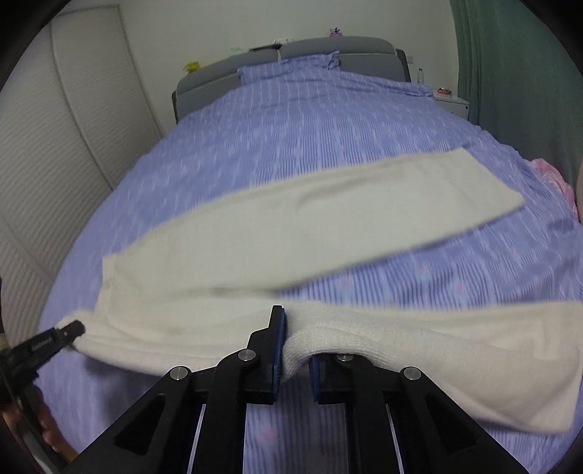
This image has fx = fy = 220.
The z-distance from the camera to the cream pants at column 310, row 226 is 0.348 meters.
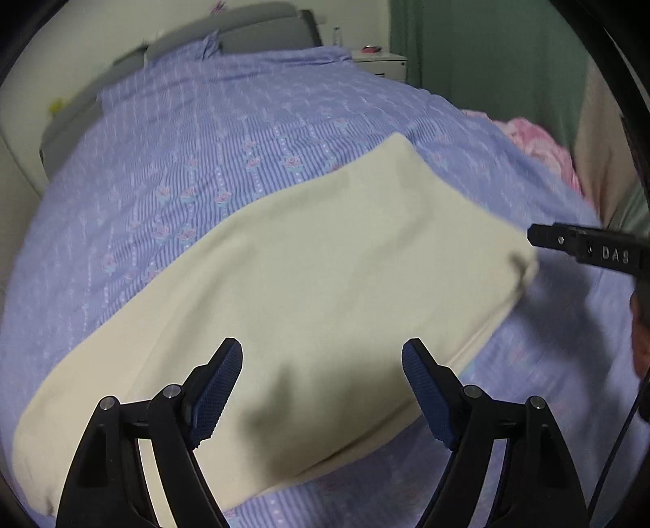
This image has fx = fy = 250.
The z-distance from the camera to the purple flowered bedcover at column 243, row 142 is 0.380 meters.
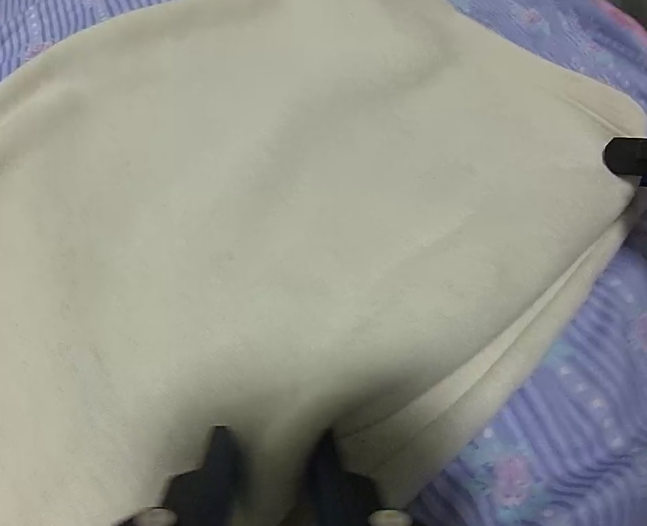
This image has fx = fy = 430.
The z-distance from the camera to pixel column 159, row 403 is 0.110 meters.
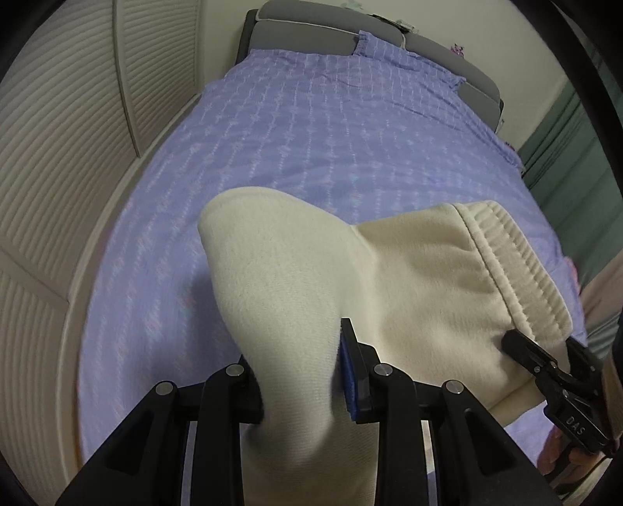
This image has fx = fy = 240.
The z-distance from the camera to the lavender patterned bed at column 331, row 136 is 0.501 meters.
